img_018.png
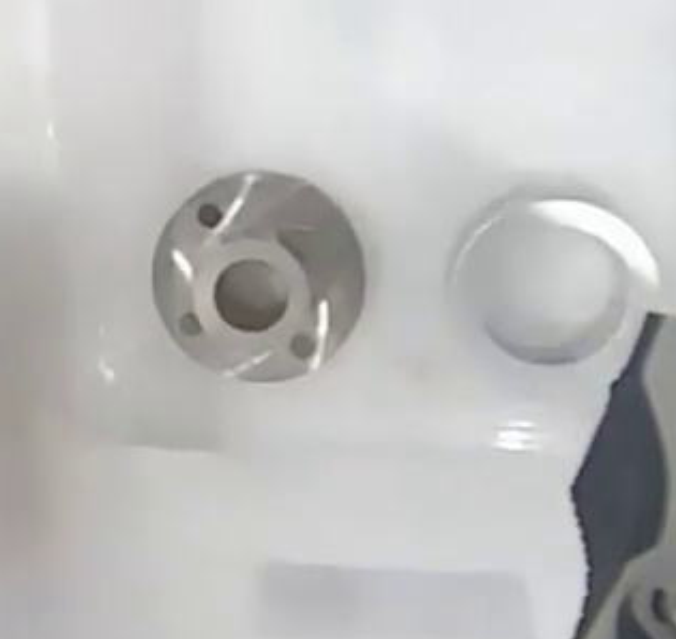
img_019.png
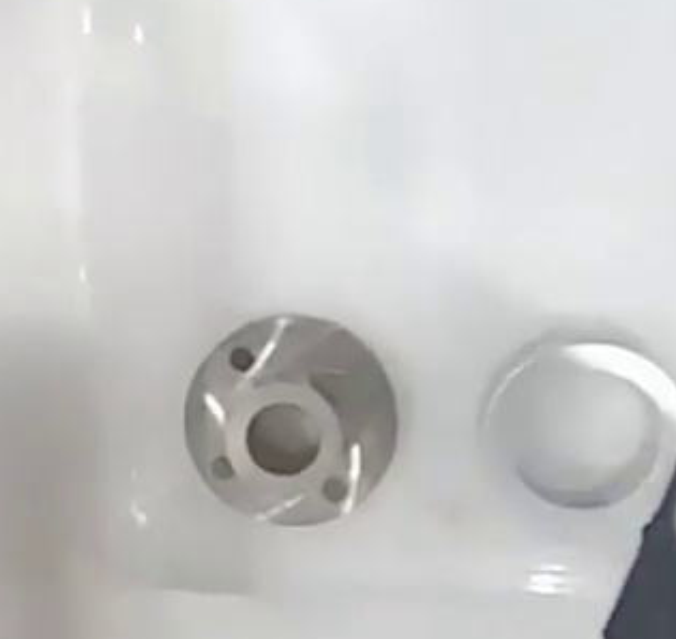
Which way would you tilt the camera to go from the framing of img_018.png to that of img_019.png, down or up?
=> up
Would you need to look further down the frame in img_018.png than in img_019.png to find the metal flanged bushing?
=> no
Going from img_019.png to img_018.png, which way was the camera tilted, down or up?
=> down
